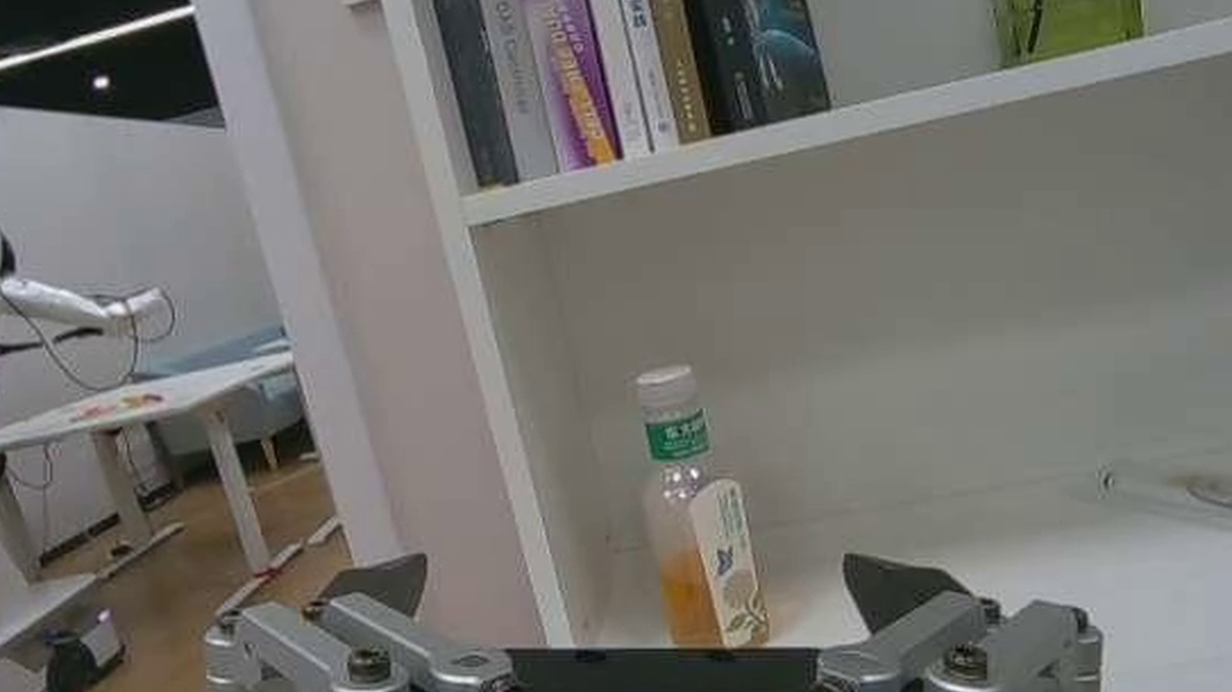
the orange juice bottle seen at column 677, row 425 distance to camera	22.8 inches
